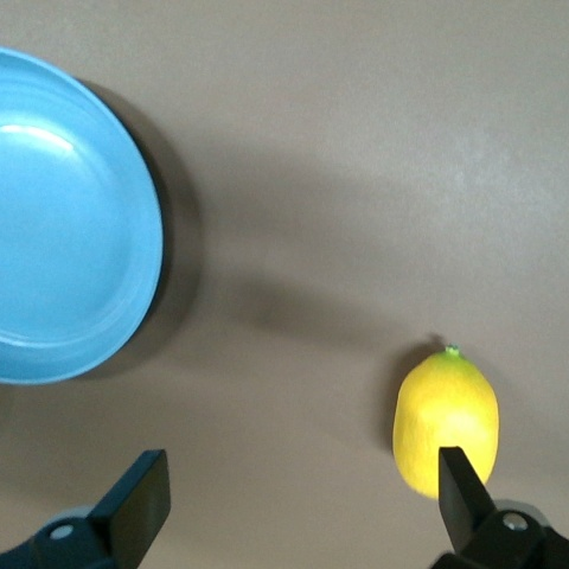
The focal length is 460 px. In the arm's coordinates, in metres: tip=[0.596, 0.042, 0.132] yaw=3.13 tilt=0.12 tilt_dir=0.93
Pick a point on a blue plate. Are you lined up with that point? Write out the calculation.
Blue plate: pixel (36, 213)
Spot straight below the gripper: (330, 333)
Error right in the picture ≈ -0.183 m
Error up in the picture ≈ 0.079 m
Picture right, in the arm's axes = (cos(yaw), sin(yaw)) = (cos(3.13), sin(3.13)) = (-1.000, 0.012)
Picture up, in the arm's axes = (-sin(yaw), cos(yaw)) = (-0.012, -1.000)
Move = error right × picture right + error up × picture up = -0.183 × (-1.000, 0.012) + 0.079 × (-0.012, -1.000) = (0.182, -0.081) m
Goal = tip + move = (0.596, 0.042) + (0.182, -0.081) = (0.778, -0.039) m
Distance to move = √(0.182² + (-0.081)²) = 0.199 m
Lined up (within 0.02 m)? 0.199 ≥ 0.02, so no
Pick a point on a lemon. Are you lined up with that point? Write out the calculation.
Lemon: pixel (445, 409)
Spot straight below the gripper: (330, 333)
Error right in the picture ≈ 0.066 m
Error up in the picture ≈ -0.026 m
Picture right, in the arm's axes = (cos(yaw), sin(yaw)) = (cos(3.13), sin(3.13)) = (-1.000, 0.012)
Picture up, in the arm's axes = (-sin(yaw), cos(yaw)) = (-0.012, -1.000)
Move = error right × picture right + error up × picture up = 0.066 × (-1.000, 0.012) + (-0.026) × (-0.012, -1.000) = (-0.066, 0.027) m
Goal = tip + move = (0.596, 0.042) + (-0.066, 0.027) = (0.530, 0.069) m
Distance to move = √((-0.066)² + 0.027²) = 0.071 m
Lined up (within 0.02 m)? 0.071 ≥ 0.02, so no
